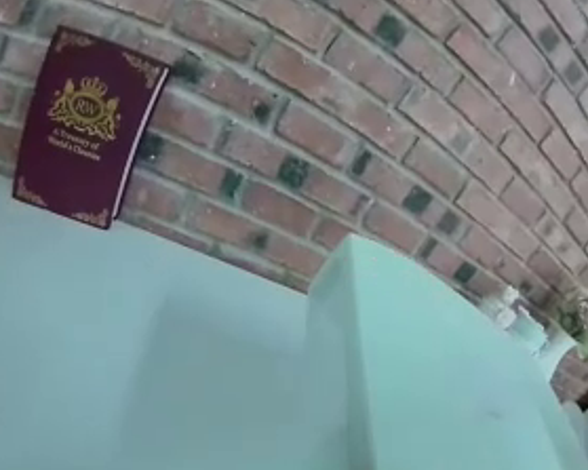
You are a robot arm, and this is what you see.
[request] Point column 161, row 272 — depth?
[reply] Approx. 420 mm
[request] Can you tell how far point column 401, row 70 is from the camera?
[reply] Approx. 426 mm
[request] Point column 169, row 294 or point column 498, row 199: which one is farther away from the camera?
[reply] Point column 498, row 199
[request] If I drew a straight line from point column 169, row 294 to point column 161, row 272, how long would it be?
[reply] Approx. 42 mm
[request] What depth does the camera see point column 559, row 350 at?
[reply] Approx. 493 mm
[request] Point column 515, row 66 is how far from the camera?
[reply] Approx. 414 mm
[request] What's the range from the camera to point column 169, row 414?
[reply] Approx. 248 mm
